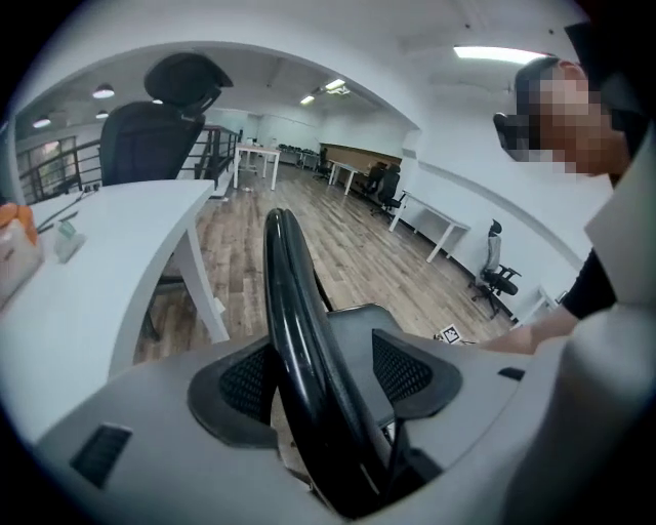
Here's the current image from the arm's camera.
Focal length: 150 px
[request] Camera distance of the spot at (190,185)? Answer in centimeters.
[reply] about 22.9 centimeters
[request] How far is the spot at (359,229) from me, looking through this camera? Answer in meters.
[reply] about 2.320 meters
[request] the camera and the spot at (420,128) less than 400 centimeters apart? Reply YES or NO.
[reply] YES
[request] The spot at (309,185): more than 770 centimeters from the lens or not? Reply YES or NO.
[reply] NO
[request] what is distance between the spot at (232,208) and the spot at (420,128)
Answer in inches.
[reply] about 147.4 inches
